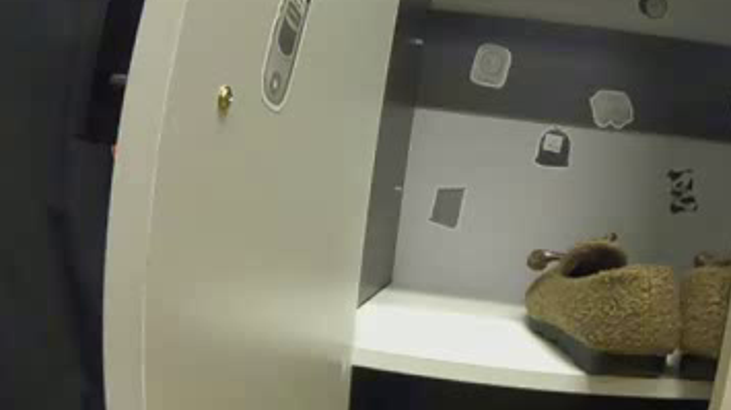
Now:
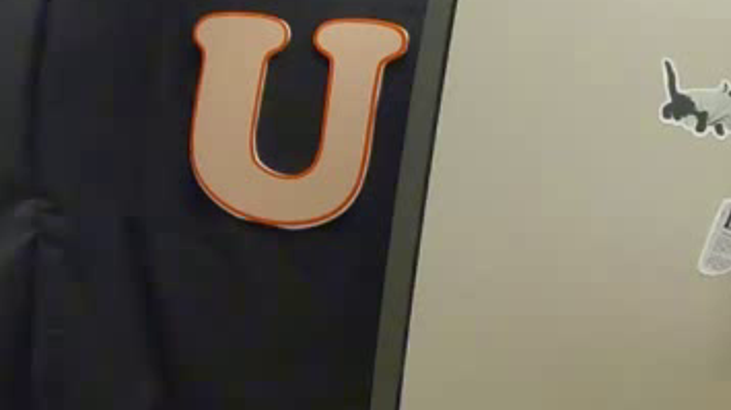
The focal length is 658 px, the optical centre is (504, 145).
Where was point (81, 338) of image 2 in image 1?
[9, 331]
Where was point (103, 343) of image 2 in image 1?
[31, 335]
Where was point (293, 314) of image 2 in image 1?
hidden
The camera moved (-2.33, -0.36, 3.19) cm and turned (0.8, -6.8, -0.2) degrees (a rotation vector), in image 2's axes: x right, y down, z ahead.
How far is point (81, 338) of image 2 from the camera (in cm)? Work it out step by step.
Same point in image 1: (9, 331)
Lens distortion: too large to triangulate
Depth: about 96.0 cm
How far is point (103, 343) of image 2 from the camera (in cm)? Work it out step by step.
Same point in image 1: (31, 335)
Lens distortion: too large to triangulate
Depth: about 99.8 cm
